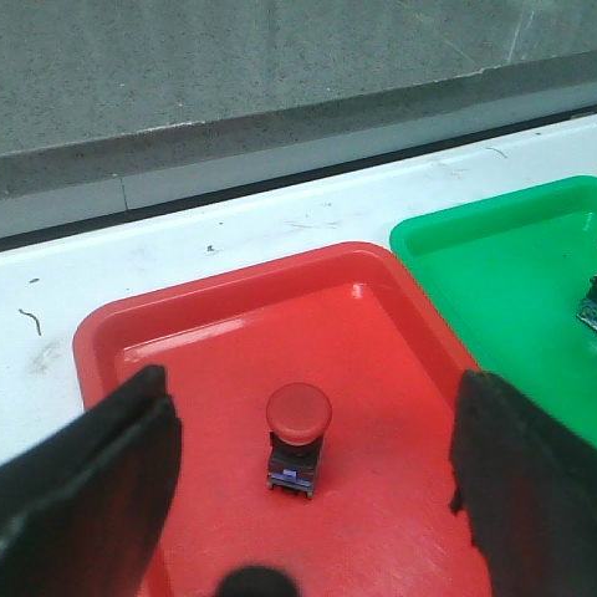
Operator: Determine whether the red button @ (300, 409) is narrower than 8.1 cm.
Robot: yes
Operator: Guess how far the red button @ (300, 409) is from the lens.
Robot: about 349 mm
